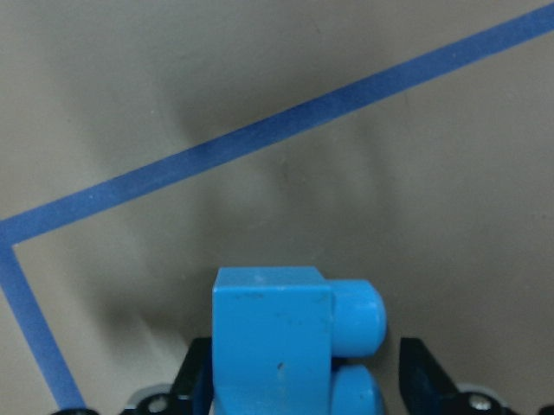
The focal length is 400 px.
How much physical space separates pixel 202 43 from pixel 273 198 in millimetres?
63

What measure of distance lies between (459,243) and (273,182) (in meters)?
0.079

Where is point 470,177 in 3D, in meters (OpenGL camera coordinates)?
(0.076, 0.012, -0.160)

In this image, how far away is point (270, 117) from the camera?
0.500 feet

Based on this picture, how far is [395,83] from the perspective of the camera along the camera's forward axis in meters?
0.155

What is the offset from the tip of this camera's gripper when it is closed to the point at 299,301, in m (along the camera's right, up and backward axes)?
(-0.006, 0.028, 0.031)

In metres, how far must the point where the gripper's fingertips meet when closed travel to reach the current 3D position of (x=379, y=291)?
0.037

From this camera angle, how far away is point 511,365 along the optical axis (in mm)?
168

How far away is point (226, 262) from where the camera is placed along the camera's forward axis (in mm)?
156

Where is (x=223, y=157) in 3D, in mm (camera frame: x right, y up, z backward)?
(-22, 19, -153)

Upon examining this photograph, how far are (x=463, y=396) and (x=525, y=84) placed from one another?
0.400ft

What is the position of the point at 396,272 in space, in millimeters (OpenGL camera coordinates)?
(46, -27, -161)

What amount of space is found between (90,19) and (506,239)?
7.18 inches

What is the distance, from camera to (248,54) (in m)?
0.150

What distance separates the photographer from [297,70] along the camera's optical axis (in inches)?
5.99

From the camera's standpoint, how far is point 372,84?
15.4 centimetres

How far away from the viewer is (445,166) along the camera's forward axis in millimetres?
159

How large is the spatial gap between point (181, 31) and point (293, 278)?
99mm

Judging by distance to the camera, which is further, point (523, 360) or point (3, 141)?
point (523, 360)

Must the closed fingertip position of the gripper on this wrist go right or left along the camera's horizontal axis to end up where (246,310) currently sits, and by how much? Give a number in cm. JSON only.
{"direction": "left", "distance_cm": 2.3}

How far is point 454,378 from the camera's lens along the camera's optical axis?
167mm

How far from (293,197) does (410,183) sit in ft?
0.154
